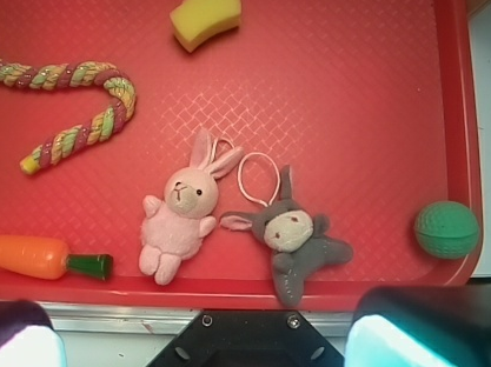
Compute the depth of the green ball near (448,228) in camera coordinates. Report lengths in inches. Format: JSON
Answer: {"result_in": 9.8}
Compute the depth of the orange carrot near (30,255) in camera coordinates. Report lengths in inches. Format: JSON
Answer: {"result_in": 10.5}
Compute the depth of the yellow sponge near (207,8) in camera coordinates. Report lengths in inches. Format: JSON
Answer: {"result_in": 10.8}
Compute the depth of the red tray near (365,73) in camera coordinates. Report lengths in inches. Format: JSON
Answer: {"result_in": 11.5}
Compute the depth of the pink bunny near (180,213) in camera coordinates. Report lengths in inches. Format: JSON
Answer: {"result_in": 10.1}
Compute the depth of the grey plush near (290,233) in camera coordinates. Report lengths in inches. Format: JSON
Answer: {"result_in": 9.7}
